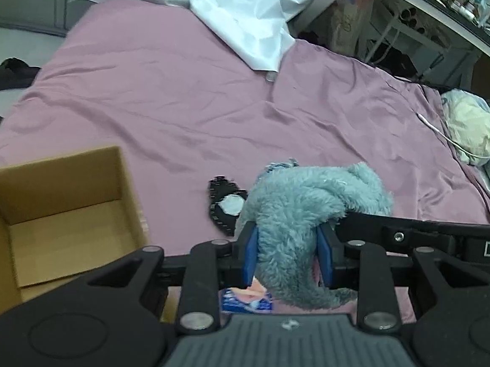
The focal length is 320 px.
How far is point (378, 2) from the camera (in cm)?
102.3
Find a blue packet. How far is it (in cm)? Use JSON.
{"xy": [246, 300], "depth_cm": 28.5}
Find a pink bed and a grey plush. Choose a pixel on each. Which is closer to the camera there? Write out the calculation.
Pink bed: at (166, 108), depth ≈ 41.8 cm
Grey plush: at (313, 202), depth ≈ 14.4 cm
Depths: 14.4 < 41.8
Closer to the camera: grey plush
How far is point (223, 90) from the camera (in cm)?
48.7
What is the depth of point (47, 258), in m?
0.230
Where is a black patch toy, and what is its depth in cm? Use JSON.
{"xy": [225, 206], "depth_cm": 34.4}
